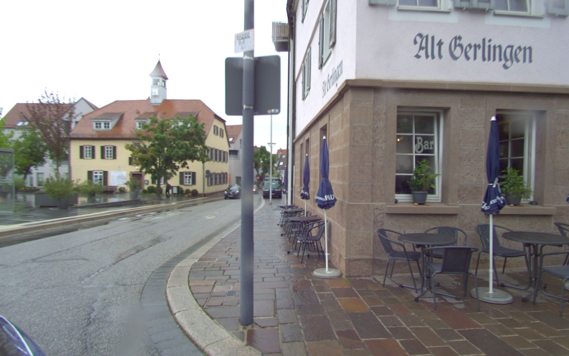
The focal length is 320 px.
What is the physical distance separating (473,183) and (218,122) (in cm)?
4140

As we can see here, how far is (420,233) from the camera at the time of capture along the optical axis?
4893mm

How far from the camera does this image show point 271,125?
81.1 ft

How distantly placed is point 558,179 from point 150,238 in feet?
32.5

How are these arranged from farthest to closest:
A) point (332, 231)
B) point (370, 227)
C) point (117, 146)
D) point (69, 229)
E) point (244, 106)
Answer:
point (117, 146) > point (69, 229) > point (332, 231) > point (370, 227) > point (244, 106)

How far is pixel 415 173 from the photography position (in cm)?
524

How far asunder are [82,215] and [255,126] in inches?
683

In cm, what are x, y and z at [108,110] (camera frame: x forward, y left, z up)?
(4420, 2406, 901)

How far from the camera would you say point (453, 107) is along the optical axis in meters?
4.93

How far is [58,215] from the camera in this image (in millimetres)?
17036

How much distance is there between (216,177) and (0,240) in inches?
1317

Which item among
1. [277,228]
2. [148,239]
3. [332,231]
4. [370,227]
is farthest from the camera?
[277,228]

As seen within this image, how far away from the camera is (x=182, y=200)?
36933 mm

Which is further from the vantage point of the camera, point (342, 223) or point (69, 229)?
point (69, 229)

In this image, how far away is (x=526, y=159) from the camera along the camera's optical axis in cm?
549

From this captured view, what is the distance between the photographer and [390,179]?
4.90m

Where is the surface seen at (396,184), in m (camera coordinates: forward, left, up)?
(4.87, -1.67, -0.10)

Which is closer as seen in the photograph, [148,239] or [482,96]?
[482,96]

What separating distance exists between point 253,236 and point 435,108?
21.6 feet

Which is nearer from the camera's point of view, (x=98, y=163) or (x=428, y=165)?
(x=428, y=165)

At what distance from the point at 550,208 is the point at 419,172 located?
2116 millimetres

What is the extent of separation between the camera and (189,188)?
3875 centimetres

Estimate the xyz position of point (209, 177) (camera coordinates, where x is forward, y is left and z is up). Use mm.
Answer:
(40656, 9357, 83)
